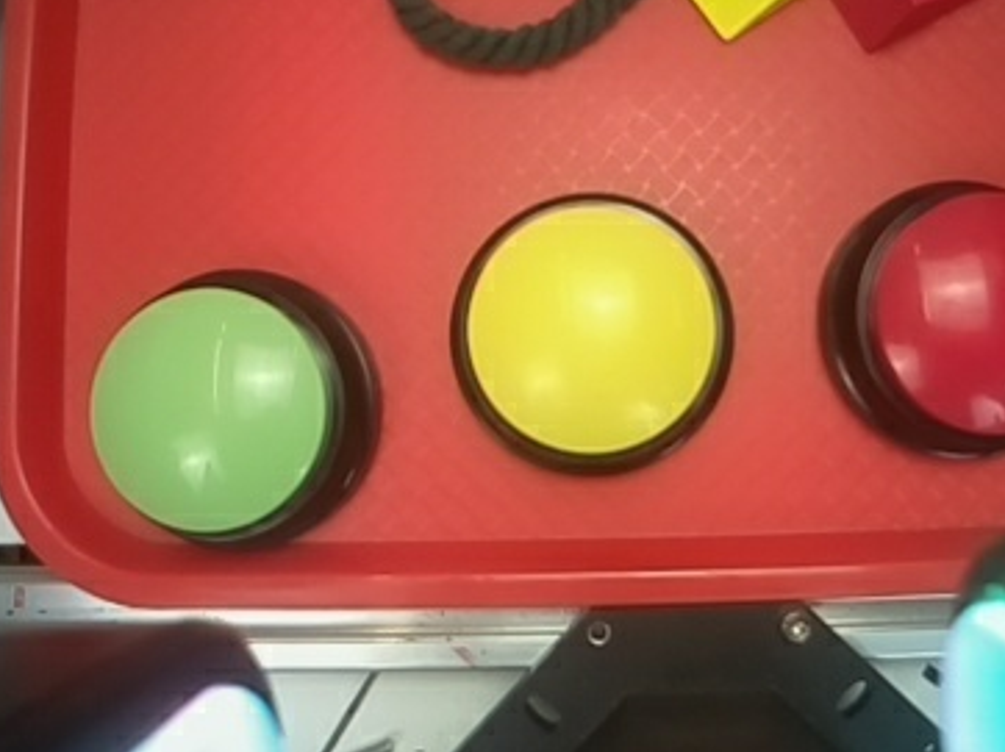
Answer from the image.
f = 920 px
### Can you tell whether the green button is broader than 4 cm?
yes

### What's the z-distance of the tray from the camera? No need to be exact. Use a full sentence.
The distance between the lens and the tray is 31 cm.

### distance the tray at pixel column 223, row 106 and the green button at pixel column 212, row 389
No need to be exact. Use a full sentence.
In the real scene, the tray at pixel column 223, row 106 and the green button at pixel column 212, row 389 are separated by 11 cm, point to point.

